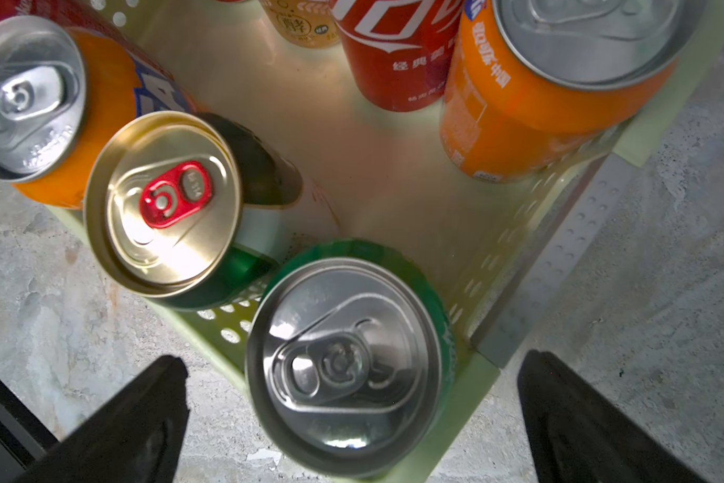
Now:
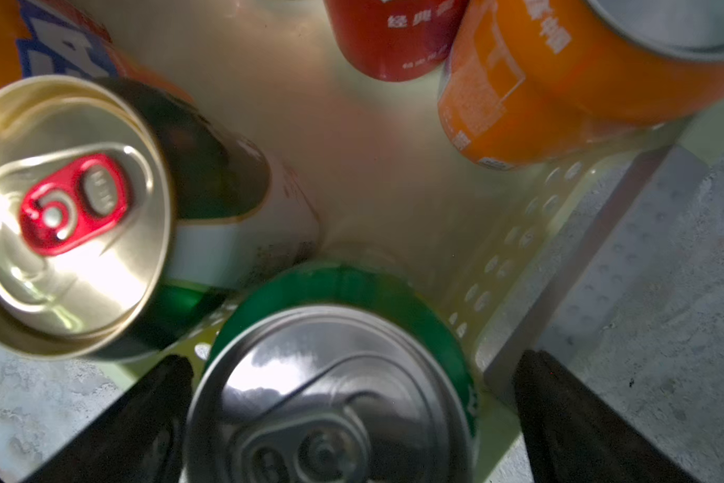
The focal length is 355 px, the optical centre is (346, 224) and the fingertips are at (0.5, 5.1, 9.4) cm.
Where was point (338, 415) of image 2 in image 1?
[350, 335]
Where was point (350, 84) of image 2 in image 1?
[368, 114]
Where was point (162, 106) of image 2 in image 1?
[233, 130]
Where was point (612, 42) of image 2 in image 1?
[536, 80]
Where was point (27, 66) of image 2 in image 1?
[139, 106]
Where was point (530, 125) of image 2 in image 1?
[500, 141]
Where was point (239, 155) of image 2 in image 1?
[281, 165]
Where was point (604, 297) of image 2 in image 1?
[559, 270]
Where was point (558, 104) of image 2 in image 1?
[514, 123]
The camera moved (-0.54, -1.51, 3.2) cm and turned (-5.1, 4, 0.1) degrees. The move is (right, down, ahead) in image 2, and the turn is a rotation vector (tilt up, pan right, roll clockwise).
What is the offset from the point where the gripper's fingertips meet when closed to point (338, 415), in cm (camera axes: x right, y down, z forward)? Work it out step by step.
In image 1: (350, 335)
Lens distortion: small
With the camera's turn undone = (350, 335) rotated by (5.1, -4, -0.1) degrees = (326, 301)
Parallax in y = 301 - 415 = -114 px
Pixels from centre = 301 - 224 = 77 px
Depth = (focal length × move down - pixels from centre × move ahead) / parallax = (355 × (-1.51) - 77 × 3.2) / (-114) = (-536.05 - 246.4) / (-114) = -782.45 / (-114) = 6.9 cm
Right of the camera ≈ -0.2 cm
Down from the camera ≈ 3.4 cm
From the fingertips = (right, down, depth) - fingertips = (-0.2, 3.4, 6.9) - (0.5, 5.1, 9.4) = (-0.7, -1.7, -2.5) cm
If I closed now, would that point be between the fingertips? no
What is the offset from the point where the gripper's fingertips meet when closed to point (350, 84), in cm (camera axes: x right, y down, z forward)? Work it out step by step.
In image 1: (368, 114)
Lens distortion: small
With the camera's turn undone = (368, 114) rotated by (5.1, -4, -0.1) degrees = (343, 79)
Parallax in x = 343 - 350 = -7 px, too small to triangulate
Depth by eye ≈ 18.9 cm
Right of the camera ≈ 0.2 cm
Down from the camera ≈ -6.9 cm
From the fingertips = (right, down, depth) - fingertips = (0.2, -6.9, 18.9) - (0.5, 5.1, 9.4) = (-0.3, -12.0, 9.5) cm
If I closed now, would that point be between the fingertips? no
